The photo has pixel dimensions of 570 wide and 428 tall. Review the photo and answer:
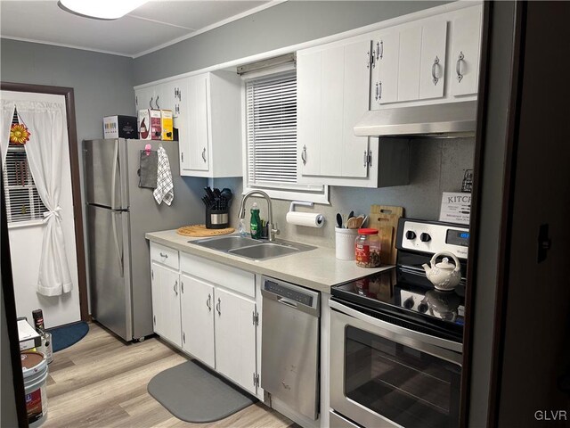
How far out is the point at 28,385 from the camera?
157 centimetres

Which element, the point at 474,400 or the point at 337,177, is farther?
the point at 337,177

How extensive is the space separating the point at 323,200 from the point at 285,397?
1.22 meters

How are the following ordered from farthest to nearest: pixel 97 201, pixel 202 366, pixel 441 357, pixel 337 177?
pixel 97 201, pixel 202 366, pixel 337 177, pixel 441 357

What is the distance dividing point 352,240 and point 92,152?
243cm

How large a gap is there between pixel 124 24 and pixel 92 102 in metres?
1.00

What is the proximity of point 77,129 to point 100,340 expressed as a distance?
1.84 m

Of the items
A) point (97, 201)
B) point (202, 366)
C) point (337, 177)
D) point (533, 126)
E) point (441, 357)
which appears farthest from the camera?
point (97, 201)

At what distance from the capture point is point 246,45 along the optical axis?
2912 mm

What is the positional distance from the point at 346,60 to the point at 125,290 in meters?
2.44

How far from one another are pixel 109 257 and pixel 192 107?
4.72ft

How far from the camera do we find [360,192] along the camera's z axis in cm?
256

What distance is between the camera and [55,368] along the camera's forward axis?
3.09m

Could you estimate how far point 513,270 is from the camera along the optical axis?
1013mm

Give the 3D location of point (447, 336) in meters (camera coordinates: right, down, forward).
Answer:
(0.60, 0.45, 1.56)

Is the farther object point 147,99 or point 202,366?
point 147,99

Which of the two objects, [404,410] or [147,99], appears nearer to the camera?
[404,410]

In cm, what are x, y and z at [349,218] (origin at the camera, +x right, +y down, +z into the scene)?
(39, 2, 253)

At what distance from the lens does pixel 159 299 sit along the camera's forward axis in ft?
11.1

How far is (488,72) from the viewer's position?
97cm

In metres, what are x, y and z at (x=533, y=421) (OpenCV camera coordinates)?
(0.75, 0.62, 1.27)

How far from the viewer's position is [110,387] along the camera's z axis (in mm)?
2836

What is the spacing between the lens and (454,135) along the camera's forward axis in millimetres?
2055
